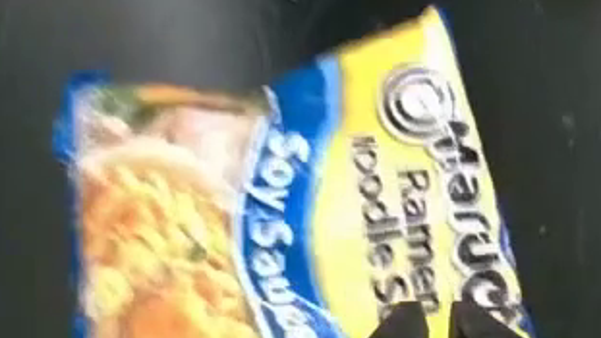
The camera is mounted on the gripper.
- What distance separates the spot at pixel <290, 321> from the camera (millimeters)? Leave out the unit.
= 141
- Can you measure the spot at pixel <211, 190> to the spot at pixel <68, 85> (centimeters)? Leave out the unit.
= 8.2
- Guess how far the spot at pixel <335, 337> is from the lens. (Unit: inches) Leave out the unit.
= 5.4
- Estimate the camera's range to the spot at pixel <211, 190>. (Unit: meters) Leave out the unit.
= 0.157
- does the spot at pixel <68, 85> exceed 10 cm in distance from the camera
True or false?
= True.
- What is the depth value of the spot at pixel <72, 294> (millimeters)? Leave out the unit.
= 184
